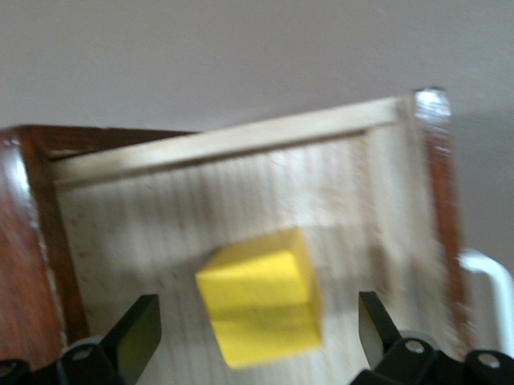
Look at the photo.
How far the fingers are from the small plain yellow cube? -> 1.7 cm
